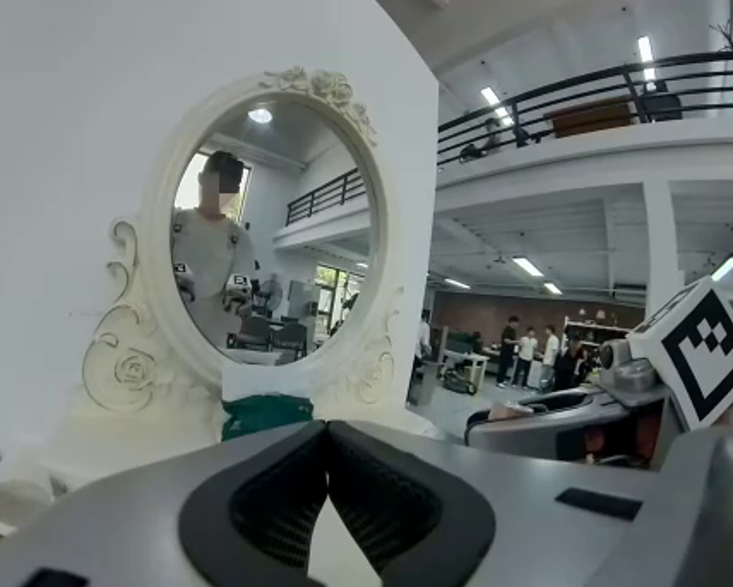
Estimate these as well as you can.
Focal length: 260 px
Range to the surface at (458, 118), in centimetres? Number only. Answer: 306.2
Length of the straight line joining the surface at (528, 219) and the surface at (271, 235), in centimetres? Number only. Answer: 379.6
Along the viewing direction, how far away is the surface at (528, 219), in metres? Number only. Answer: 3.280
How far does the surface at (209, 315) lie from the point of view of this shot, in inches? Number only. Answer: 15.4
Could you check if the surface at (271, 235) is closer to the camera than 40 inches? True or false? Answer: true
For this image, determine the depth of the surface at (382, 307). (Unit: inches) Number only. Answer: 24.5
